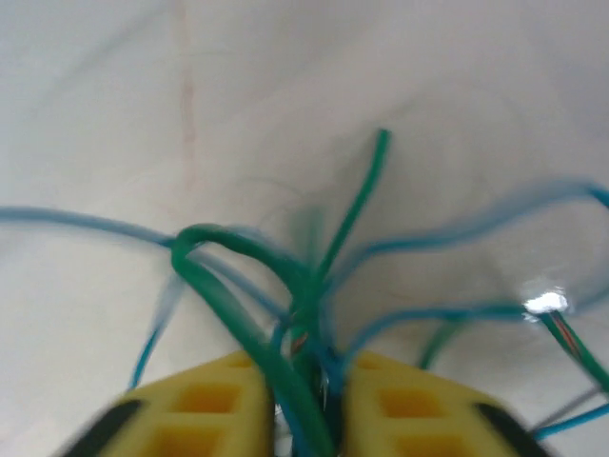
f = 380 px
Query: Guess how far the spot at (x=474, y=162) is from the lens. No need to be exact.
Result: 0.09 metres, roughly.
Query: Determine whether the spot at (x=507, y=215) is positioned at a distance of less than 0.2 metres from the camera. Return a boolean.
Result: true
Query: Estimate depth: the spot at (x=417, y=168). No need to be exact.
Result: It's about 0.09 metres away.
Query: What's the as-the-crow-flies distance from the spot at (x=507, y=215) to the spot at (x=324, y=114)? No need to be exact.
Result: About 0.05 metres apart.
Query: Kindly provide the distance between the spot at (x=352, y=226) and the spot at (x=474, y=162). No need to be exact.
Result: Roughly 0.03 metres.
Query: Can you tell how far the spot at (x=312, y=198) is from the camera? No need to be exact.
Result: Close to 0.10 metres.
